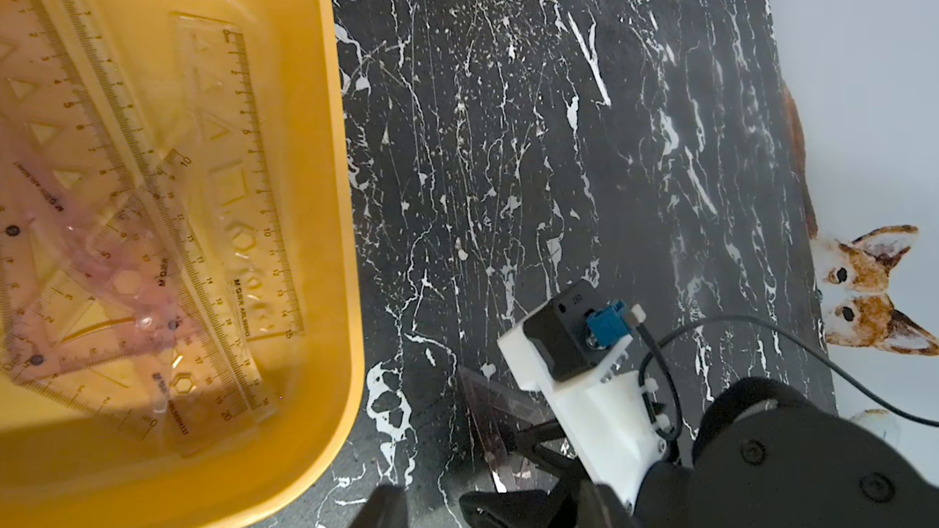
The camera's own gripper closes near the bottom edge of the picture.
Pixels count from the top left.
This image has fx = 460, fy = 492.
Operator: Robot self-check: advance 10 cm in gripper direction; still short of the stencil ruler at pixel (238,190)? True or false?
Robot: true
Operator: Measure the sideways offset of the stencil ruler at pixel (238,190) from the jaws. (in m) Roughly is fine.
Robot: left 0.13
